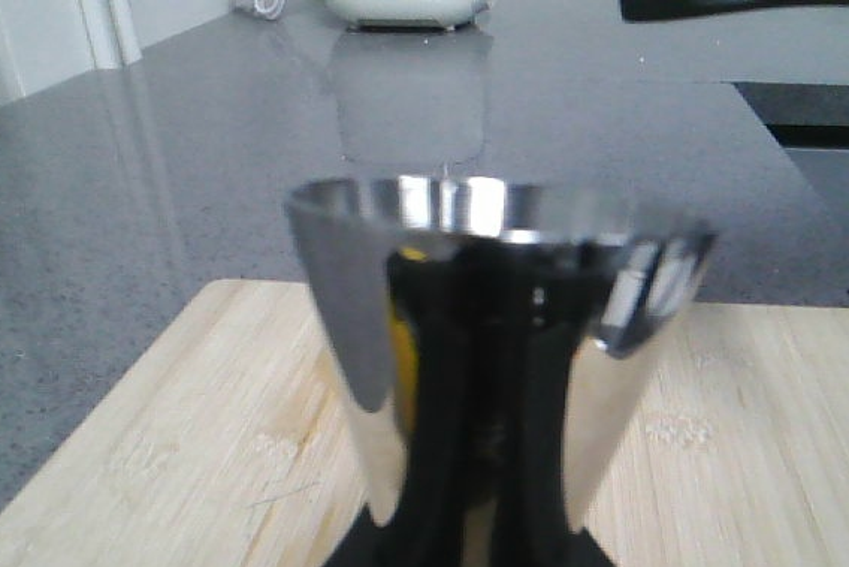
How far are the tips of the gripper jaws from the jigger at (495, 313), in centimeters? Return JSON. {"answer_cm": 6.6}
